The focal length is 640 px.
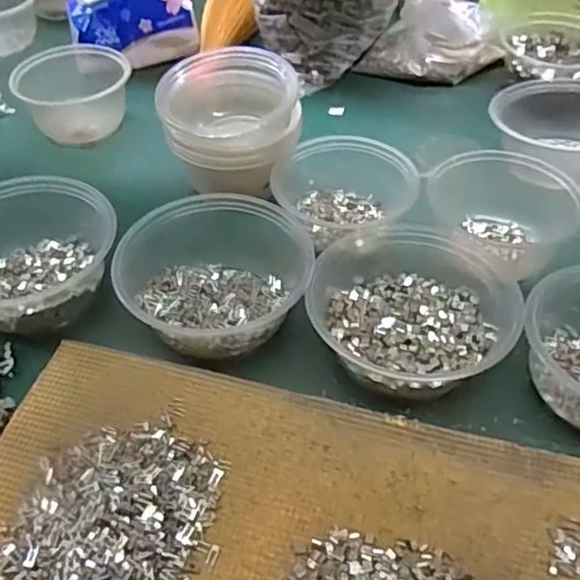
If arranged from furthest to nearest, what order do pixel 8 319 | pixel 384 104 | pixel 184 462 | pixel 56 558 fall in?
pixel 384 104 > pixel 8 319 > pixel 184 462 > pixel 56 558

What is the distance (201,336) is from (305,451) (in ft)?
0.328

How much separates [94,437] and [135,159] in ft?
1.096

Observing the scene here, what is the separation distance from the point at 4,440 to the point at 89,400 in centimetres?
5.6

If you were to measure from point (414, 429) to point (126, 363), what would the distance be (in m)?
0.199

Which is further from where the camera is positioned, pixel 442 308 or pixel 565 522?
pixel 442 308

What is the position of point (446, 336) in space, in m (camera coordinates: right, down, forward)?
(0.103, 0.031, 0.428)

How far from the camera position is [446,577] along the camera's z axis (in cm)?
34.5

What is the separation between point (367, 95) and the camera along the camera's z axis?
2.273ft

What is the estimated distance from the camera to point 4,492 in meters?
0.379

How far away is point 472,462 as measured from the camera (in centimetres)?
39.5

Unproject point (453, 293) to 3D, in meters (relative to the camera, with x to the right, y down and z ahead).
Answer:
(0.117, 0.002, 0.463)

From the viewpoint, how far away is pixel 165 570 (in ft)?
1.129

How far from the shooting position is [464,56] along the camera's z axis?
27.04 inches

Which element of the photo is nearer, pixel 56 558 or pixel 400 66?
pixel 56 558

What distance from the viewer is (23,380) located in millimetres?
437

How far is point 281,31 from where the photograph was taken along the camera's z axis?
2.226 ft

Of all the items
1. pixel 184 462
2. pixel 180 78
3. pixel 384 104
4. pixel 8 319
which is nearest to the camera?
pixel 184 462

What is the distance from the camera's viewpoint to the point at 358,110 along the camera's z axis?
67.4 centimetres

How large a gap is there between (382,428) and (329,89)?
42.0cm

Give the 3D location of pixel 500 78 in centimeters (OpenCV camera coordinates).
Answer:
(23.0, -23.1, 69.7)

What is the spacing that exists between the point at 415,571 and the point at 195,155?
343 millimetres

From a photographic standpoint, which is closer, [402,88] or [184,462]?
[184,462]
